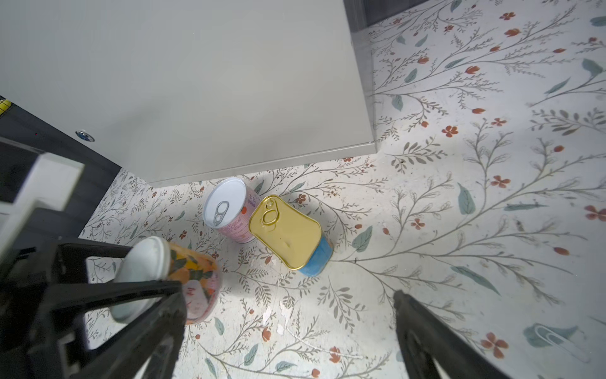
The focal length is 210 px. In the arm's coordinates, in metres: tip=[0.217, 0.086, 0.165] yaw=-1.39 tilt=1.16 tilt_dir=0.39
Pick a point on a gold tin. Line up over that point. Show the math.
Gold tin: at (282, 228)
Spot straight below the gripper: (359, 332)
Error right in the image ≈ -0.061 m
Error up in the image ≈ 0.095 m
Image right, in the arm's axes = (cos(yaw), sin(yaw)) = (cos(-1.39), sin(-1.39)) = (0.180, -0.984)
Image up, in the arm's axes = (-sin(yaw), cos(yaw)) = (0.984, 0.180)
Move = error right · image right + error up · image up = -0.061 · (0.180, -0.984) + 0.095 · (0.984, 0.180) = (0.082, 0.077) m
Goal = tip + move = (0.217, 0.086) + (0.082, 0.077) = (0.299, 0.163) m
Length of the move = √(0.082² + 0.077²) = 0.112 m
Lined up already (within 0.02 m)? 0.112 ≥ 0.02, so no
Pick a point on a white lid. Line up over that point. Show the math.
White lid: at (230, 191)
Spot straight below the gripper: (359, 332)
Error right in the image ≈ -0.140 m
Error up in the image ≈ 0.161 m
Image right, in the arm's axes = (cos(yaw), sin(yaw)) = (cos(-1.39), sin(-1.39)) = (0.180, -0.984)
Image up, in the arm's axes = (-sin(yaw), cos(yaw)) = (0.984, 0.180)
Move = error right · image right + error up · image up = -0.140 · (0.180, -0.984) + 0.161 · (0.984, 0.180) = (0.133, 0.167) m
Goal = tip + move = (0.217, 0.086) + (0.133, 0.167) = (0.350, 0.253) m
Length of the move = √(0.133² + 0.167²) = 0.213 m
Lined up already (within 0.02 m)? 0.213 ≥ 0.02, so no
